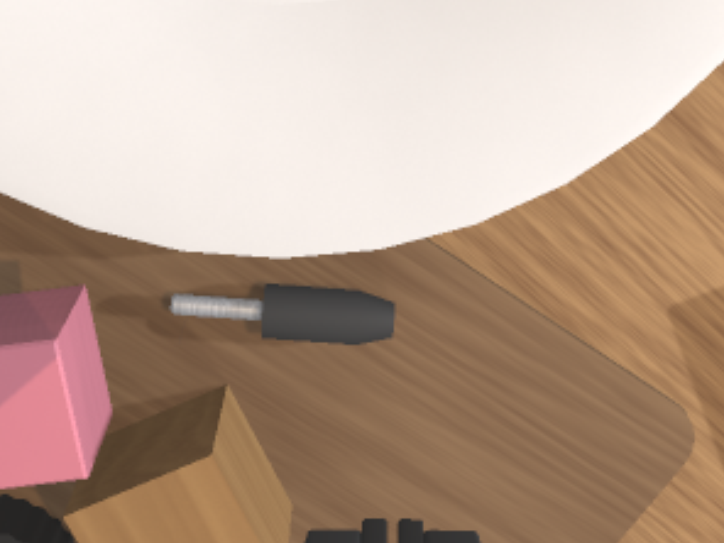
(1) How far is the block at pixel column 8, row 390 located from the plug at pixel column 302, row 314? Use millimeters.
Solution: 56
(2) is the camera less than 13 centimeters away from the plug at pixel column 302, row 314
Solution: no
